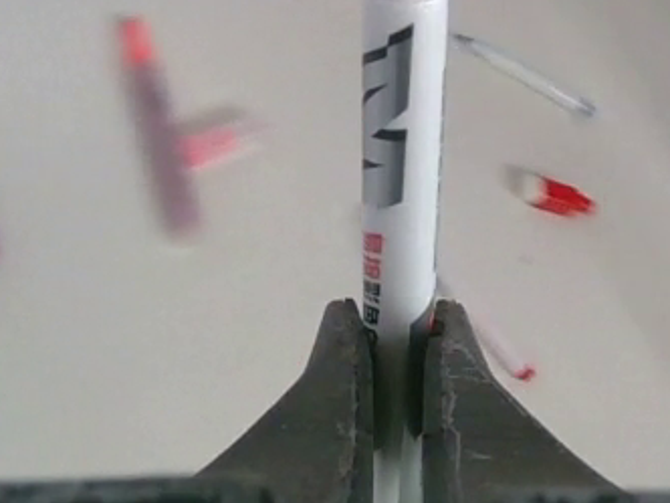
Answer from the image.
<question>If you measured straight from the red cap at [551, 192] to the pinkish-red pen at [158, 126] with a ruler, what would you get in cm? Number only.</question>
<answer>19.8</answer>
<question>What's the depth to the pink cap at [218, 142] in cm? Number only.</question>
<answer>37.4</answer>
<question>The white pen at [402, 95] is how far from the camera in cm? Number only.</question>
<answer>10.1</answer>
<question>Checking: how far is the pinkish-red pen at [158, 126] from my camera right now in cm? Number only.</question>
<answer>36.5</answer>
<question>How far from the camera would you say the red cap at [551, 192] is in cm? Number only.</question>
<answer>43.5</answer>
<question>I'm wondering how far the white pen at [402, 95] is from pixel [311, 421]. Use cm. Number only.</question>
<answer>3.8</answer>
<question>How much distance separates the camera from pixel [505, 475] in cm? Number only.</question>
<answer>7.6</answer>
